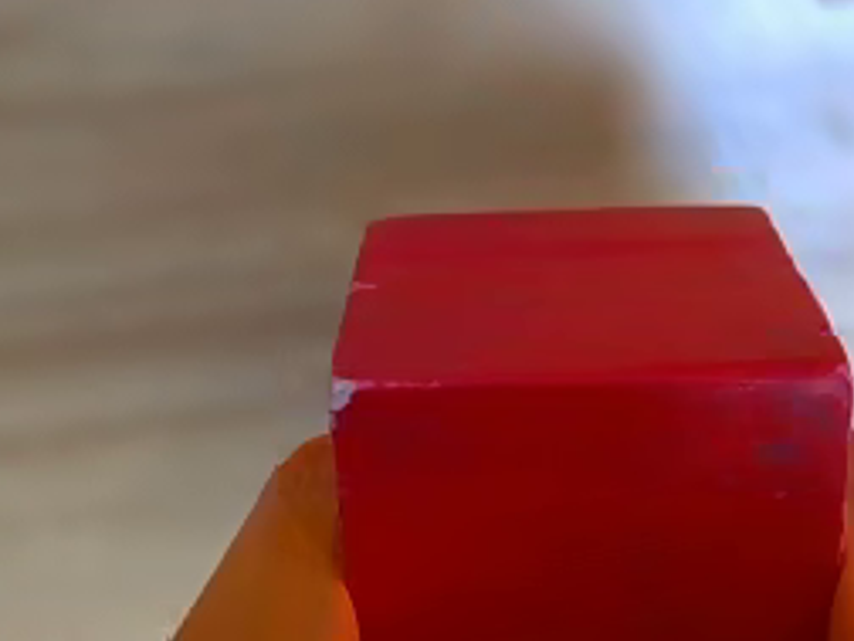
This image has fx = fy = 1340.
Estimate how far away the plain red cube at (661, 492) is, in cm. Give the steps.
True size: about 4.1 cm
Endpoints: (339, 502), (840, 487)
Size in pixels = sqrt((840 - 339)^2 + (502 - 487)^2) = 501 px
Distance = focal length * true size / size in pixels = 1340 * 4.1 / 501 = 11.0 cm
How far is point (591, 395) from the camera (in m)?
0.105
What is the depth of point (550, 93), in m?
0.163
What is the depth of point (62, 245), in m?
0.169
